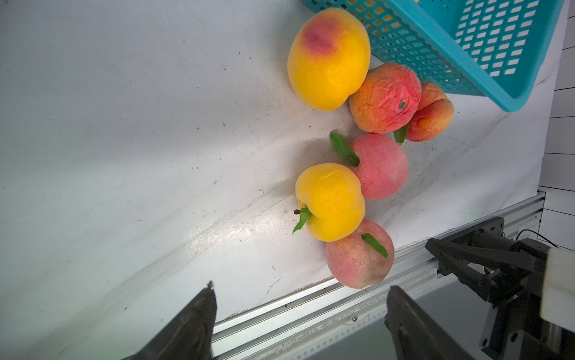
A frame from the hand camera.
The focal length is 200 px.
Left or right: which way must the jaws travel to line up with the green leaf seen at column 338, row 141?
The green leaf seen at column 338, row 141? right.
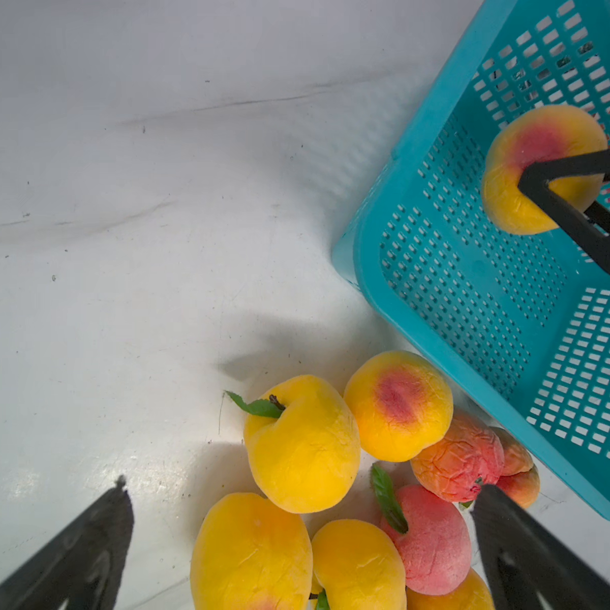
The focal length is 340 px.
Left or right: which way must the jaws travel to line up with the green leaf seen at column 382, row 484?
The green leaf seen at column 382, row 484? right.
